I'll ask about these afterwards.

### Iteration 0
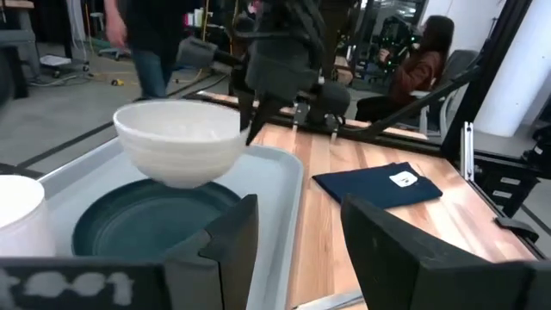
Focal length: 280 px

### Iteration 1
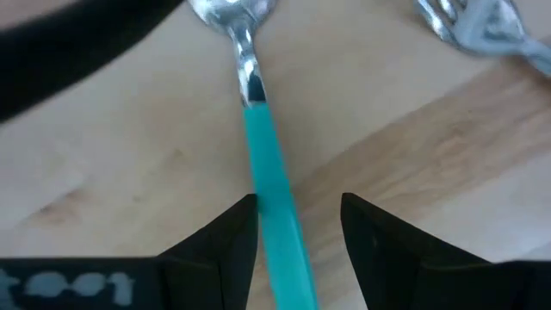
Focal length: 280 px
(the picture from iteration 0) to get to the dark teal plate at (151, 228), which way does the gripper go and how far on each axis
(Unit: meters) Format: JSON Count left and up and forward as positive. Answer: {"left_m": 0.17, "up_m": -0.15, "forward_m": 0.20}
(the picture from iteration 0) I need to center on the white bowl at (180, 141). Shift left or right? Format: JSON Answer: {"value": "left"}
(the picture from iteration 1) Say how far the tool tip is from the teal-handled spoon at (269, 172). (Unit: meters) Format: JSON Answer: {"value_m": 0.02}
